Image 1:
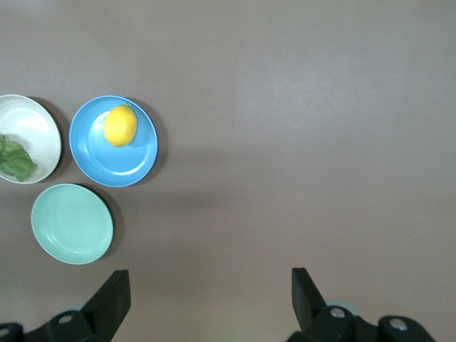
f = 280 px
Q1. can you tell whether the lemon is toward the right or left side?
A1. left

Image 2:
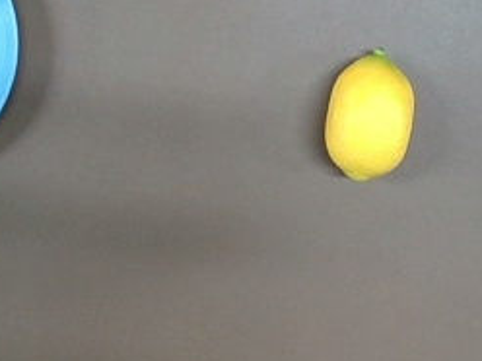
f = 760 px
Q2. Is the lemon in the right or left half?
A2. right

